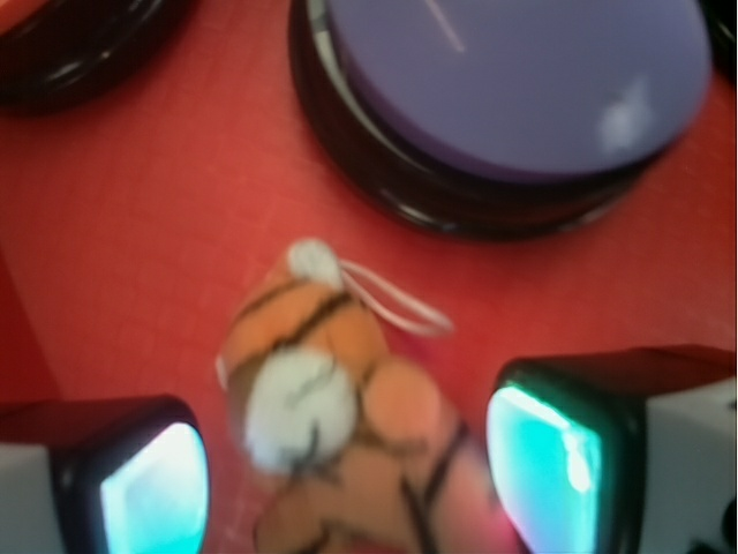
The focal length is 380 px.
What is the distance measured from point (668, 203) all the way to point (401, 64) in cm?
7.6

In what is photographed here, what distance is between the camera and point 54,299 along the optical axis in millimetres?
92

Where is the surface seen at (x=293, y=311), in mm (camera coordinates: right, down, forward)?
(-9, 5, 63)

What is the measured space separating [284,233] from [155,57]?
2.22 inches

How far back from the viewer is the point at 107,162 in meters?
0.09

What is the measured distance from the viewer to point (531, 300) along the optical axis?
0.09 m

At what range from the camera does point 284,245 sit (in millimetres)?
90

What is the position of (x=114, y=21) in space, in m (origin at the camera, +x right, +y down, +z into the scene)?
(-0.054, -0.060, 0.080)

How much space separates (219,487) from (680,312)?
11.9 cm

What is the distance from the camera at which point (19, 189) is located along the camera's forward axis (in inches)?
3.62

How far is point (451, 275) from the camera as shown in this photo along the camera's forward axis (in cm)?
8.9

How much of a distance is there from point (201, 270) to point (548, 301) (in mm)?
83

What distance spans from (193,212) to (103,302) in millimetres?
32

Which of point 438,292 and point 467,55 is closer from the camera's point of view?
point 467,55

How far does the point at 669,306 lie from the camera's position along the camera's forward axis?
8.5 centimetres

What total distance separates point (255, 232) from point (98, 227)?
4.0 cm

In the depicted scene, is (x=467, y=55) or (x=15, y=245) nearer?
(x=467, y=55)

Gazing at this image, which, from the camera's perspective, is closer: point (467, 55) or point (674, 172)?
point (467, 55)

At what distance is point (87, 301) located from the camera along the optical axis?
3.62 inches

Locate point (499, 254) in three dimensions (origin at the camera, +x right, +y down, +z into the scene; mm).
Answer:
(35, -7, 89)

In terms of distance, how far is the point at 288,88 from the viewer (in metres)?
0.09
